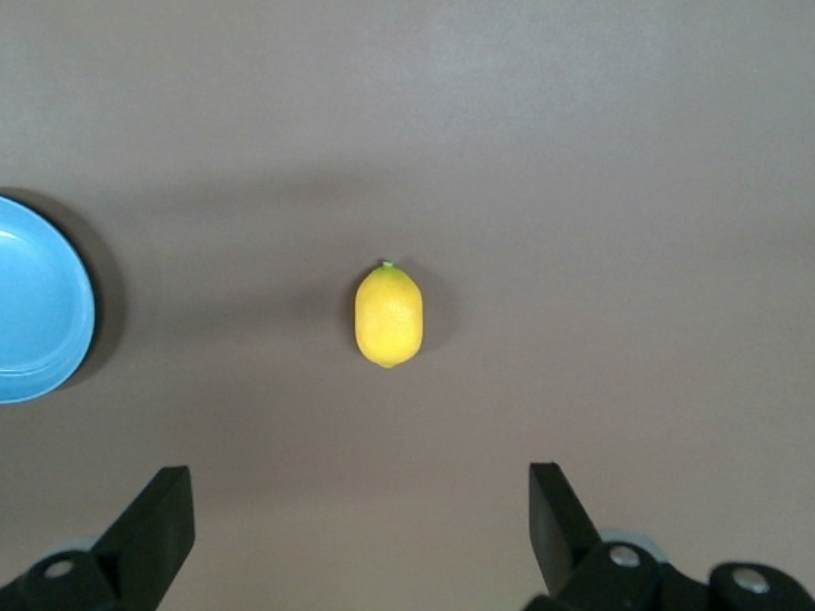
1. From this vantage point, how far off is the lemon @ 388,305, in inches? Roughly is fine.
19
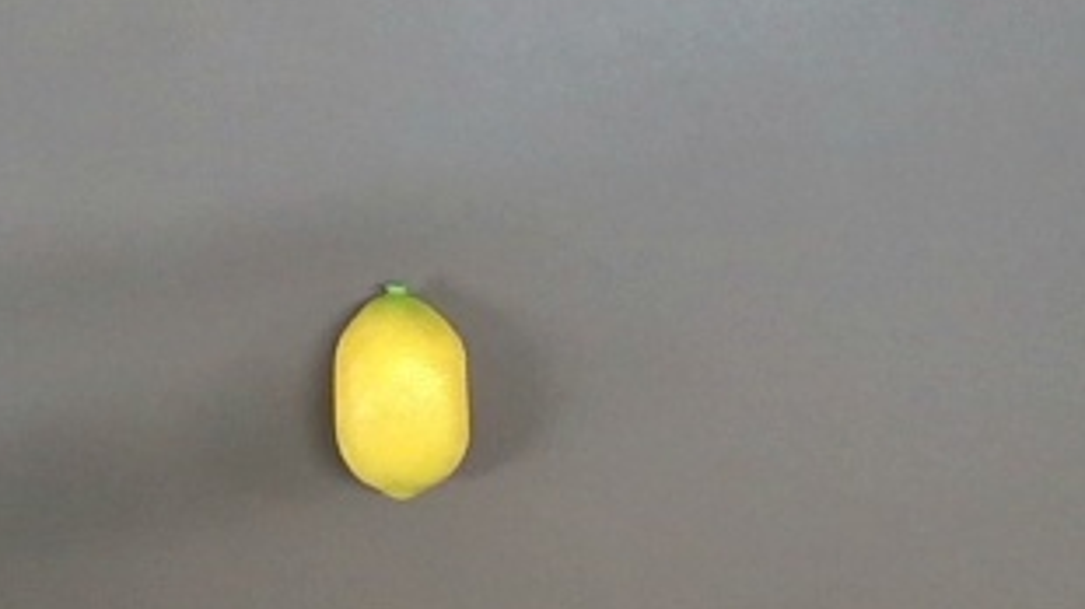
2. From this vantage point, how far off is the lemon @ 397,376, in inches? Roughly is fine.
23
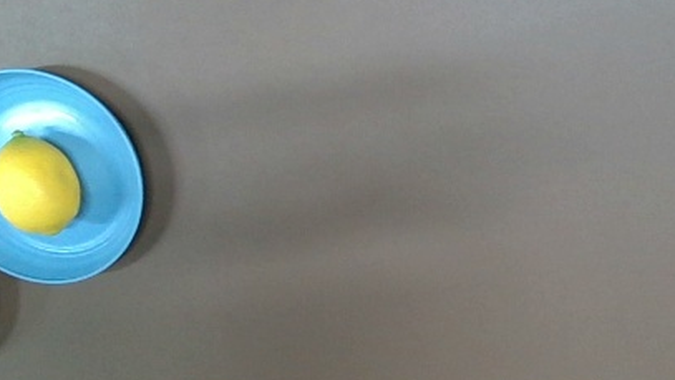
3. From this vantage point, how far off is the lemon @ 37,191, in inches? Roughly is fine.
21
